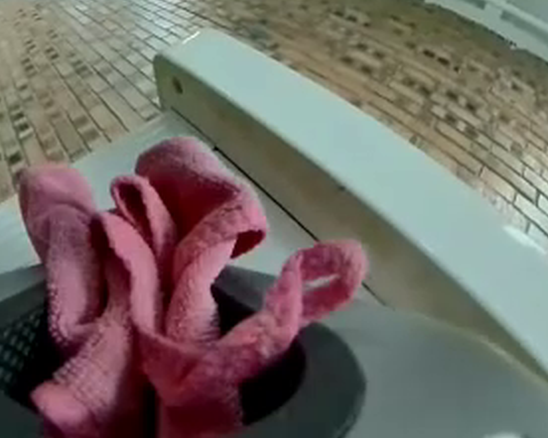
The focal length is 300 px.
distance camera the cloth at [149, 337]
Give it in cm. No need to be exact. I'd say 7cm.
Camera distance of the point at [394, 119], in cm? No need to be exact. It's roughly 89cm from the lens.
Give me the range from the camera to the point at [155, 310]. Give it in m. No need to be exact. The depth is 0.08m.
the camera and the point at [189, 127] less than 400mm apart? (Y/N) Y
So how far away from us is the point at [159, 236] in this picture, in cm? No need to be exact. The camera is 9cm from the point at [159, 236].
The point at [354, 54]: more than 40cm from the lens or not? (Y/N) Y
